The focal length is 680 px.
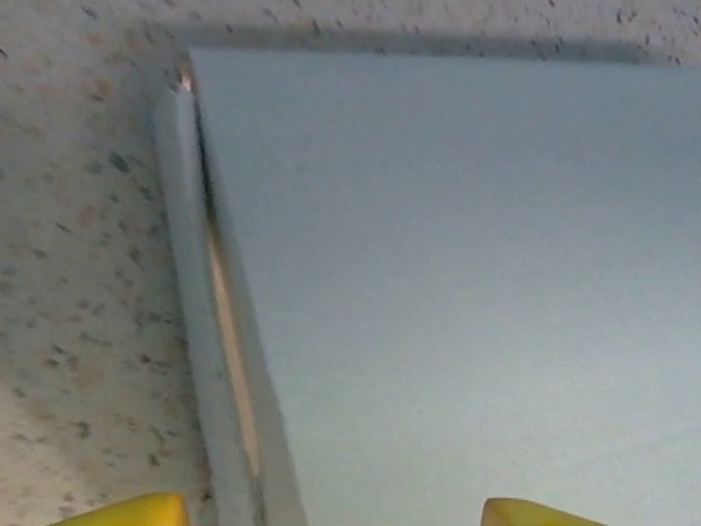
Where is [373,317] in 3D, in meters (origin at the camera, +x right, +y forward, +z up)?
(0.004, 0.133, -0.011)

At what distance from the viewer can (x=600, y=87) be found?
19.3cm

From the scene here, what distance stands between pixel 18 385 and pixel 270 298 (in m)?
0.059

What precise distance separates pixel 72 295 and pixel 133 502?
75 mm

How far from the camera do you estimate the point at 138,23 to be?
0.163 meters

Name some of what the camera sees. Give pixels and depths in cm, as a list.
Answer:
- narrow side wall (204, 391): 15.1 cm

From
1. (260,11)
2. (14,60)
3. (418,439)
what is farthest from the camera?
(260,11)

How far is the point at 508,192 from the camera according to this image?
16.0cm

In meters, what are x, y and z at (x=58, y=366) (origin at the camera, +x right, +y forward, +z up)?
(-0.063, 0.143, -0.022)

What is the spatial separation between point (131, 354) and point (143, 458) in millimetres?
24

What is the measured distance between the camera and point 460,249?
14.8 centimetres

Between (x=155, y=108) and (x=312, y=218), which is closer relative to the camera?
(x=312, y=218)

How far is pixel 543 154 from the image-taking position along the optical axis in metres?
0.171

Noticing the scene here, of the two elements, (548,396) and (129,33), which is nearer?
(548,396)

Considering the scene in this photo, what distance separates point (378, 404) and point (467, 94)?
0.282 feet

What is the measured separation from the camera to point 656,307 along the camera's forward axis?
15.9cm

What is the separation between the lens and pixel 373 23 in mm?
199

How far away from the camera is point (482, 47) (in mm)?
219
